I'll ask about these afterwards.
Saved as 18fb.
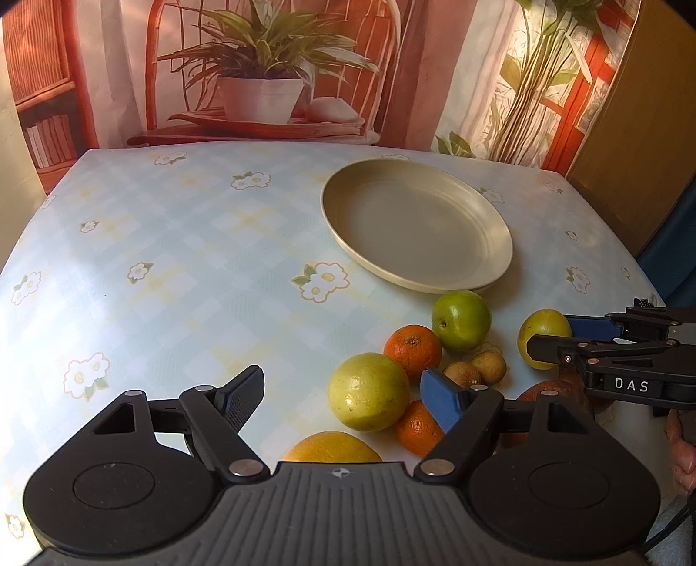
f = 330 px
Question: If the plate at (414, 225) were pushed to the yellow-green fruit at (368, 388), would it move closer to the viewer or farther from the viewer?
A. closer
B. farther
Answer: A

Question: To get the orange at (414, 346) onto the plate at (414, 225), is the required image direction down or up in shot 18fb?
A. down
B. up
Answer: B

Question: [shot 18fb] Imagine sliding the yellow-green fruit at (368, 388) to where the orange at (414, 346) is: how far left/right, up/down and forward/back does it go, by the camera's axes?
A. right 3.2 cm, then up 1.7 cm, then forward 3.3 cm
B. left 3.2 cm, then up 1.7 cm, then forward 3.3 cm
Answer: A

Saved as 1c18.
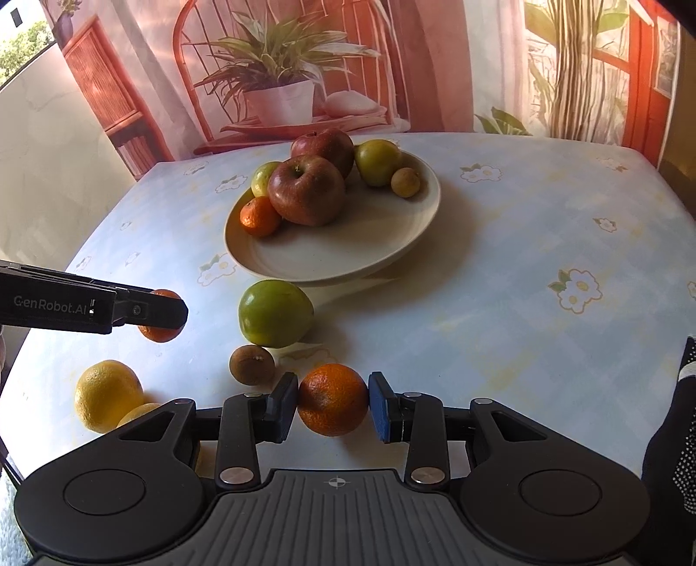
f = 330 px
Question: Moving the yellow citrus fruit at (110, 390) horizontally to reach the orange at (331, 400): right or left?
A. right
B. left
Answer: A

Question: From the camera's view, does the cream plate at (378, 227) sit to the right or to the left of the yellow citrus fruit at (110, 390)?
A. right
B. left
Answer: A

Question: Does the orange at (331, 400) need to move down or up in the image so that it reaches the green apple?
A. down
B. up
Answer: B

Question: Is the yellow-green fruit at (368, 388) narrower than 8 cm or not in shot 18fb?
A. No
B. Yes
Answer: B

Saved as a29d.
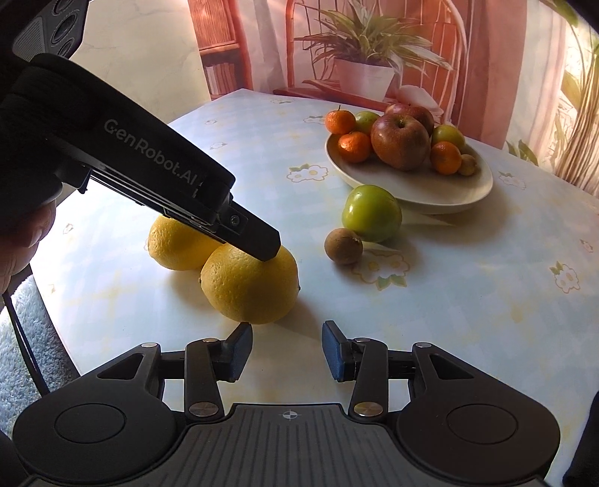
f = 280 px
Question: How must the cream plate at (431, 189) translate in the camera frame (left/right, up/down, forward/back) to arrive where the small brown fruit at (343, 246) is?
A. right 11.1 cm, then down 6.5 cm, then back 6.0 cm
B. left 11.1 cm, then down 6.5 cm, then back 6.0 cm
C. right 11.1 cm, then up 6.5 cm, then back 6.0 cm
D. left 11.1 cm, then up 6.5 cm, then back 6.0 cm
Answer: B

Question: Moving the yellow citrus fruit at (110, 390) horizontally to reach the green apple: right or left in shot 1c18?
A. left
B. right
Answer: B

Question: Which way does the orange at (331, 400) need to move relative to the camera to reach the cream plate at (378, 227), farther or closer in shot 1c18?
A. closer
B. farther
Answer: B

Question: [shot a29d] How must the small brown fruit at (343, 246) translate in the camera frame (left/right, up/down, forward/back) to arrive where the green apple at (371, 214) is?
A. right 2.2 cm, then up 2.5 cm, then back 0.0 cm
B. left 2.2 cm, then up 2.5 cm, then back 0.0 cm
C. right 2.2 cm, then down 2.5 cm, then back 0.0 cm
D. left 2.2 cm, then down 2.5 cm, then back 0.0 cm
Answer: A

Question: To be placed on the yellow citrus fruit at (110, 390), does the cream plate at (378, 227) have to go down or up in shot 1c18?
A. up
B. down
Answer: B

